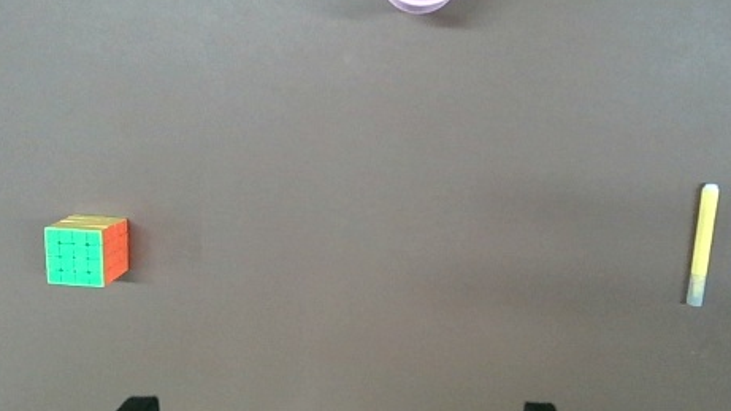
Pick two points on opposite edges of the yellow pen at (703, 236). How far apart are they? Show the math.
Physical span ≈ 13.1 cm
Opposite edges: (693, 305), (711, 185)
Span in the image = sqrt((711 - 693)^2 + (305 - 185)^2) = 121 px
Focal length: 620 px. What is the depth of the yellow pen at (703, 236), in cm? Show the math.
Depth = focal length * physical span / span in the image = 620 * 13.1 / 121 = 67.1 cm
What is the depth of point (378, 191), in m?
0.65
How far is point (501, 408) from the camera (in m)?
0.70
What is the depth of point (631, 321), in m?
0.67
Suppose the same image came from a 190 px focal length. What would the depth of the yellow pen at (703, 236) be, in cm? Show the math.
Depth = focal length * physical span / span in the image = 190 * 13.1 / 121 = 20.6 cm
